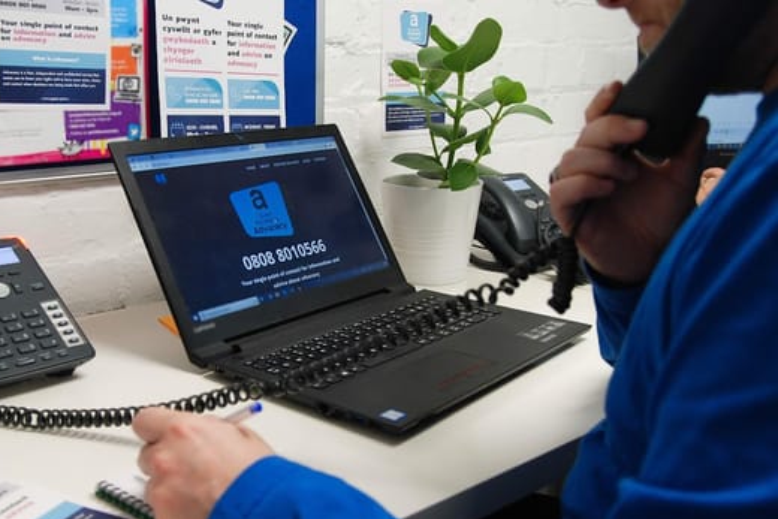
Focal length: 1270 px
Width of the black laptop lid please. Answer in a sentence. The black laptop lid is roughly 0.33 m across.
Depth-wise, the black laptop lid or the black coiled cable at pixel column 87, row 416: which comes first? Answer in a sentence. Measured from the camera, the closer of the black laptop lid and the black coiled cable at pixel column 87, row 416 is the black coiled cable.
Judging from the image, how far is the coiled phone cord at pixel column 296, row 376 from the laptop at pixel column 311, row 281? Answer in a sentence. Measured in 3D, the distance from the coiled phone cord at pixel column 296, row 376 to the laptop at pixel column 311, row 281 is 0.25 m.
